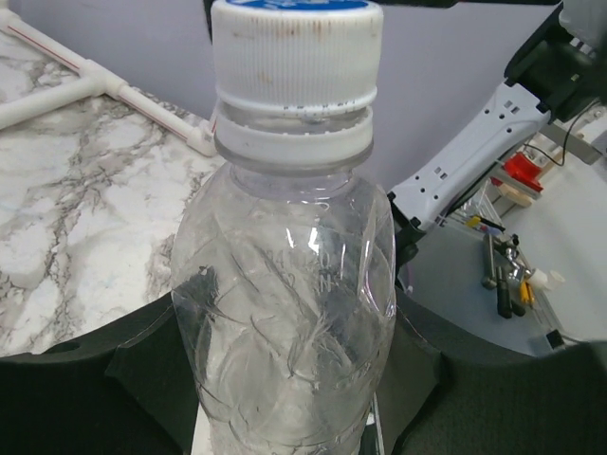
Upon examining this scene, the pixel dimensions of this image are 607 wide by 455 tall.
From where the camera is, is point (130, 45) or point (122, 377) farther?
point (130, 45)

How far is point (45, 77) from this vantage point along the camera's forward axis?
557 mm

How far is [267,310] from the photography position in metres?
0.08

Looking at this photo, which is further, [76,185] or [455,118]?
[455,118]

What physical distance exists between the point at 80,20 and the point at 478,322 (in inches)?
34.17

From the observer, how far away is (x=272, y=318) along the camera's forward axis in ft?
0.25

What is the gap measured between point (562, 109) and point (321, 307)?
449 millimetres

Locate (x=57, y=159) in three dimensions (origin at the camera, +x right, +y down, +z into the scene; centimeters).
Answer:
(-31.7, -9.2, 46.8)

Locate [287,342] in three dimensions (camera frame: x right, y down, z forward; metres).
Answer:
(-0.004, 0.023, 0.079)

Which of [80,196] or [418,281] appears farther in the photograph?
[418,281]

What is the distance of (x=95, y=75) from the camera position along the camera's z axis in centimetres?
57.1

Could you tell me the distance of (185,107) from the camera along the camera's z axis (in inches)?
28.14

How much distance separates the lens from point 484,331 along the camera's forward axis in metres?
0.66

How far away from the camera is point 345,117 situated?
67mm

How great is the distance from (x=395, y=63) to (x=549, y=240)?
2.44m

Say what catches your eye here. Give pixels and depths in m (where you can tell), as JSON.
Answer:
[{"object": "clear bottle", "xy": [285, 313]}, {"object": "cap", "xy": [296, 66], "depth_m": 0.057}]

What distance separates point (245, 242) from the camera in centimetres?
7.6

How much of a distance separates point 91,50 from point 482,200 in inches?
40.24
